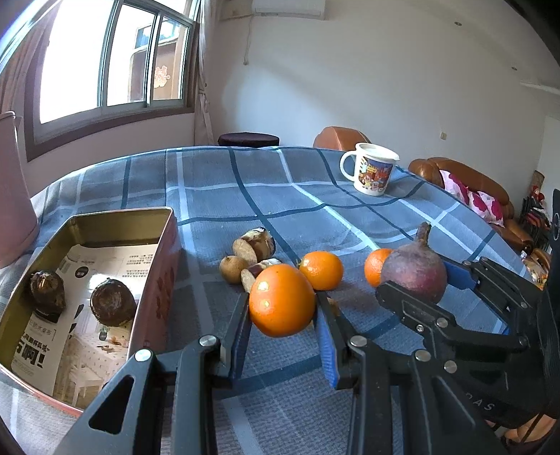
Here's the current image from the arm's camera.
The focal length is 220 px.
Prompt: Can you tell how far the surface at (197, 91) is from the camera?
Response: Its depth is about 193.8 cm.

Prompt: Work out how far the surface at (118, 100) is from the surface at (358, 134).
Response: It comes to 174.9 cm.

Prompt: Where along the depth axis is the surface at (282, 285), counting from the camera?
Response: The camera is 10.1 cm from the surface at (282, 285).

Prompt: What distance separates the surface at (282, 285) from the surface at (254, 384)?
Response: Best guess: 7.4 cm.

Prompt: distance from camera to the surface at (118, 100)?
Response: Close to 105.2 cm.

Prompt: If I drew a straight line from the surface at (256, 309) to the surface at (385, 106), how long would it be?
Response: Straight line: 269.6 cm.

